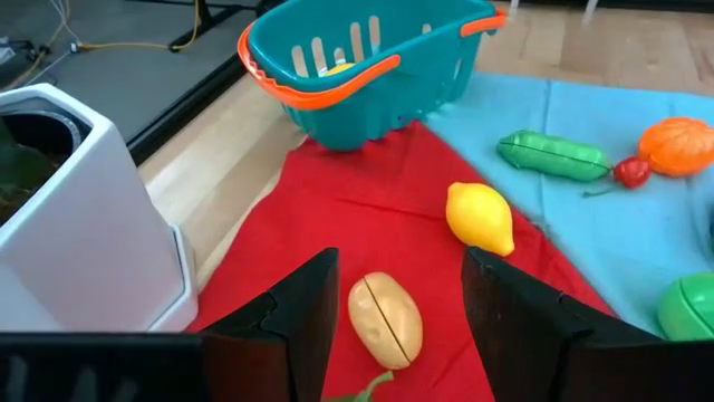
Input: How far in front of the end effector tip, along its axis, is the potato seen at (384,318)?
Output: 0.068 m
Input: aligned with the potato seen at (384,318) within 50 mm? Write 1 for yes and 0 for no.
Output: 0
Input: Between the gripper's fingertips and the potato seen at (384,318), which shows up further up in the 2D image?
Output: the gripper's fingertips
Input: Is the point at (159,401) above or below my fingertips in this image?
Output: below
